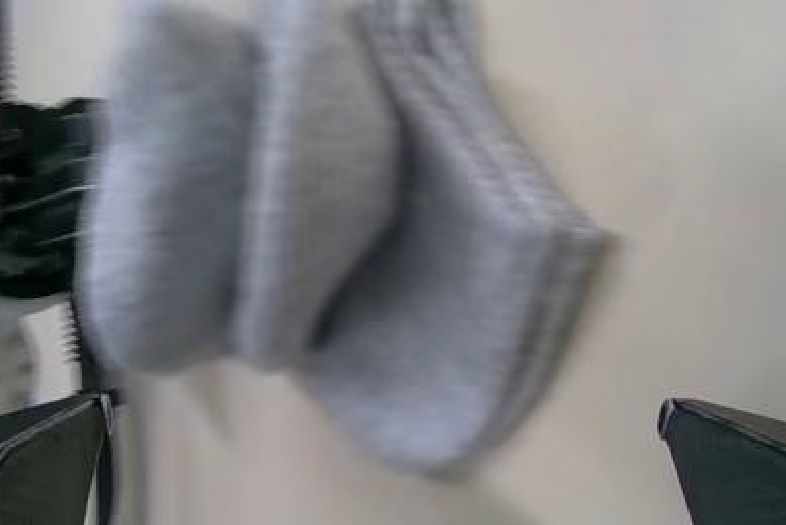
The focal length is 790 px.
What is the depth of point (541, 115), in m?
0.135
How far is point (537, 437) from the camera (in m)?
0.139
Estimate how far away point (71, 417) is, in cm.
9.1
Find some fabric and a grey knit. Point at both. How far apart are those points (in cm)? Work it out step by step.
Fabric: pixel (292, 212), depth ~ 13.6 cm
Grey knit: pixel (163, 212), depth ~ 13.6 cm
Difference in the image plane ~ 2.2 cm
Depth difference = 13.6 - 13.6 = 0.0 cm
Distance = sqrt(difference in the image plane**2 + depth difference**2) = sqrt(2.2**2 + 0.0**2) = 2.2 cm
